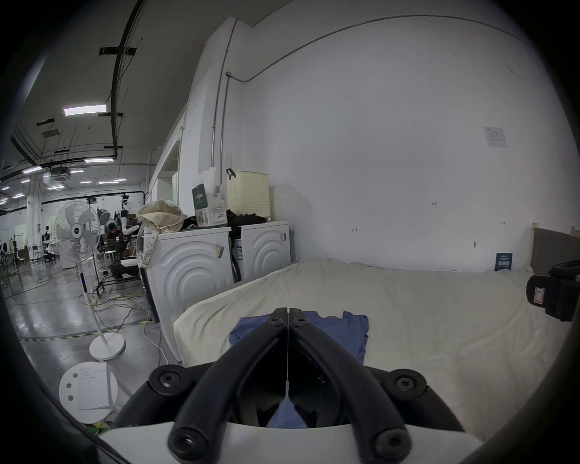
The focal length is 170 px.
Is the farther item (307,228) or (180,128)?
(180,128)

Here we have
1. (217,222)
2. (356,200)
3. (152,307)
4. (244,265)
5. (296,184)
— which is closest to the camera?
(152,307)

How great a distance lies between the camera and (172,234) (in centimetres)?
79.3

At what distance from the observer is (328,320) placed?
543 millimetres

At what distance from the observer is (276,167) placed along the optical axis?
70.93 inches

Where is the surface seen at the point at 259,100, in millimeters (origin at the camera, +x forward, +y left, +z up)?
(1874, 424, 1815)

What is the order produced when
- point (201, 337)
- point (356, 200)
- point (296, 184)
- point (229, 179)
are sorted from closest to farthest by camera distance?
1. point (201, 337)
2. point (356, 200)
3. point (229, 179)
4. point (296, 184)

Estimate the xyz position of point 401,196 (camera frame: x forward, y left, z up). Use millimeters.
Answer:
(1076, -808, 265)

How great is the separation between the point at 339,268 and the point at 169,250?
106.3cm

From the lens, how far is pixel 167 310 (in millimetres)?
736

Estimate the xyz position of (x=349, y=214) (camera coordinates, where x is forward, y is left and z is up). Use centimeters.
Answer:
(135.6, -48.1, 15.1)

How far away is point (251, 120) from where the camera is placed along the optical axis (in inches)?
78.69

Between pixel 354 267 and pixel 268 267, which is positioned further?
pixel 268 267

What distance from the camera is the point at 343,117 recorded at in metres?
1.252

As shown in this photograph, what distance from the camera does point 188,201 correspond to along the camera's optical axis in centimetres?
196.4

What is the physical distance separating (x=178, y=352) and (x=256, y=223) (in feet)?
3.570

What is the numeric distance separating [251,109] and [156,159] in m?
6.816

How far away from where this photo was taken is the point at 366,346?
397 millimetres

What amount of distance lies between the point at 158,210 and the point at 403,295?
139.0 cm

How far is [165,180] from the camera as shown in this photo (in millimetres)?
3869

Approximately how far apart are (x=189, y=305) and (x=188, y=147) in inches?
85.65

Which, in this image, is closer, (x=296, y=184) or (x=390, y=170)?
(x=390, y=170)

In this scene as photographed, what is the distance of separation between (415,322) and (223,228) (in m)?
1.118
